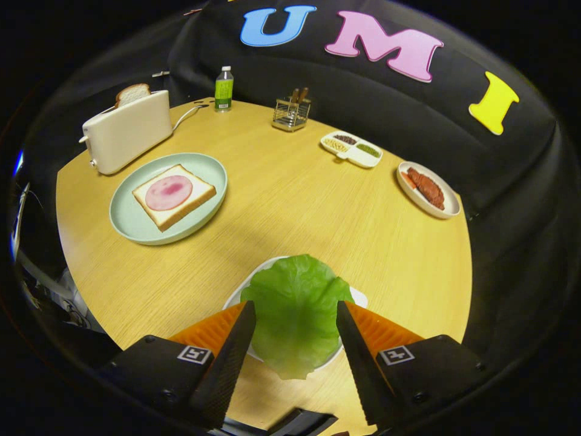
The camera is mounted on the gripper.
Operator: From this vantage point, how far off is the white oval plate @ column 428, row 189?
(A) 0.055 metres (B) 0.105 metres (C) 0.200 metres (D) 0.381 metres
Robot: D
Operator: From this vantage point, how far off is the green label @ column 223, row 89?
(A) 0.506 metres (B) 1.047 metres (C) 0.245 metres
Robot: A
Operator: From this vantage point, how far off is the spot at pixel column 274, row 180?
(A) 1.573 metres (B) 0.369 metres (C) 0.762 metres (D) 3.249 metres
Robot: B
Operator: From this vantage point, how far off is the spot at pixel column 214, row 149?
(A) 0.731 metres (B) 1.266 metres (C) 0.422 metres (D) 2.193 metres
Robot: C
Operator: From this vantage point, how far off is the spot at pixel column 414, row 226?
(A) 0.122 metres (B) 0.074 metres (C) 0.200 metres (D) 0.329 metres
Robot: D
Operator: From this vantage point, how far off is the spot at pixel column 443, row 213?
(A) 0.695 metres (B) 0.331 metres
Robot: B
